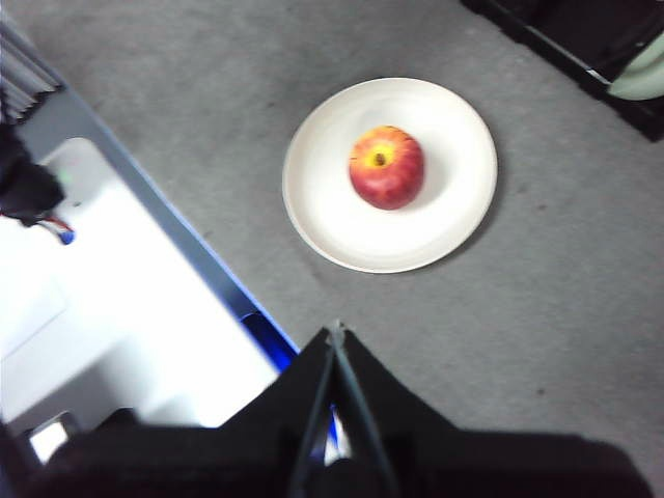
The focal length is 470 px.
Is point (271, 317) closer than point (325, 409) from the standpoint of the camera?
No

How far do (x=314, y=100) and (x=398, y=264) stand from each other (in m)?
0.206

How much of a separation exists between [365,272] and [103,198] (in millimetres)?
301

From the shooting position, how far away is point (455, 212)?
43.7 cm

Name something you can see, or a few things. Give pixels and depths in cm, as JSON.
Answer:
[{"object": "plate", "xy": [342, 218], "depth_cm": 46.0}, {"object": "apple", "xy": [386, 167], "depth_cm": 40.5}]

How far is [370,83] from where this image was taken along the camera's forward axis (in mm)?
475

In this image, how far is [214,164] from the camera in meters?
0.502

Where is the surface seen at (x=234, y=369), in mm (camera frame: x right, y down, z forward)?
(-98, 114, 437)

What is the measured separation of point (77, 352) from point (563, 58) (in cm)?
55.5

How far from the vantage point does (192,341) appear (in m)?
0.451

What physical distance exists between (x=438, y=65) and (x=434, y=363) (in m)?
0.305

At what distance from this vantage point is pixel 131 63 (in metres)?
0.556

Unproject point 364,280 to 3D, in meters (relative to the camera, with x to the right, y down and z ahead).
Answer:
(0.023, 0.032, 0.445)

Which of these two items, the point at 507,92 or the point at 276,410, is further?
the point at 507,92

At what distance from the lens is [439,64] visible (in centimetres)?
49.3

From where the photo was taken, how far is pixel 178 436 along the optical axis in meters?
0.056

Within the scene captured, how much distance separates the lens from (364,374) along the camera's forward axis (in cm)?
10.0

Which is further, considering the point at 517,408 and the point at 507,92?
the point at 507,92
